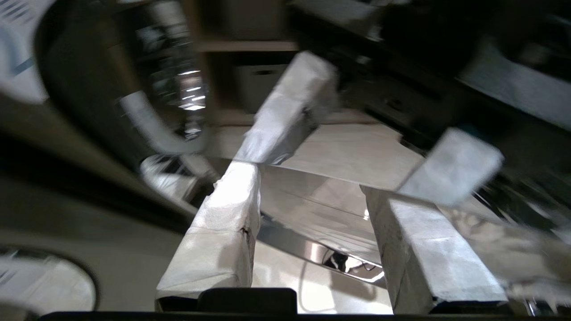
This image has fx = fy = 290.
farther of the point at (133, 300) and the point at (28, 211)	the point at (133, 300)
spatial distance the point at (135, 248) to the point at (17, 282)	0.172 m
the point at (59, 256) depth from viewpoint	0.392 m
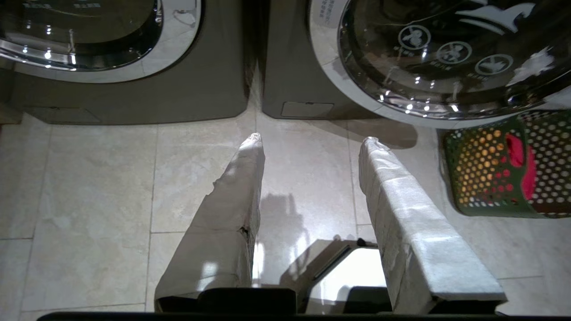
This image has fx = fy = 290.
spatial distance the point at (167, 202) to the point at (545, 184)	1.240 m
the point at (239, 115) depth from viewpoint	1.050 m
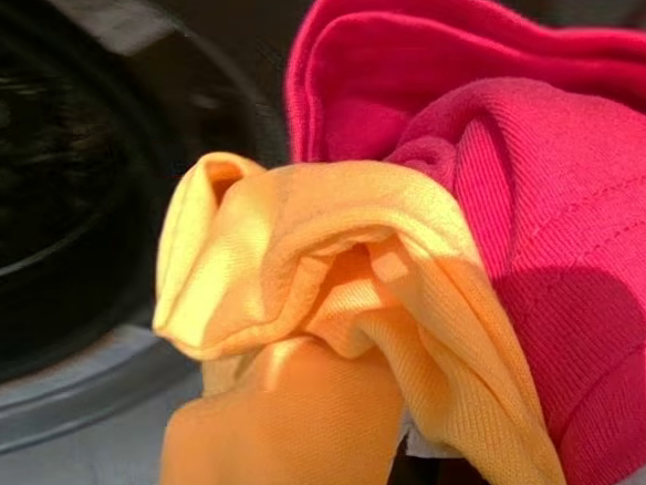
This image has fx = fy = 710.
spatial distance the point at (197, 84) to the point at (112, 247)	0.259 m
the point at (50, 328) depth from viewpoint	0.652 m
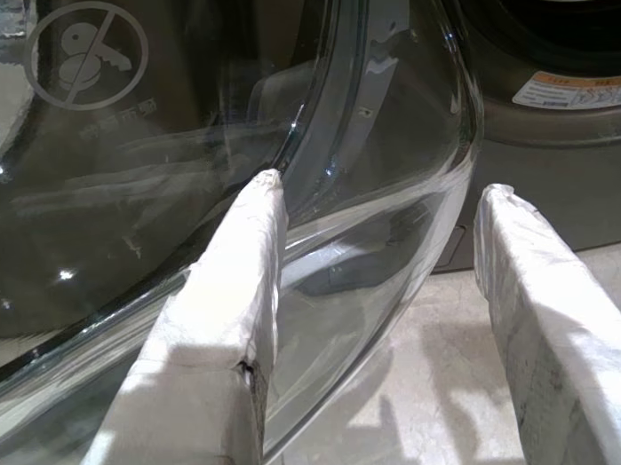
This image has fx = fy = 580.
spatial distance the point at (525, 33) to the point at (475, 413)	0.468 m
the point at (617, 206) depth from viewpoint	0.721 m
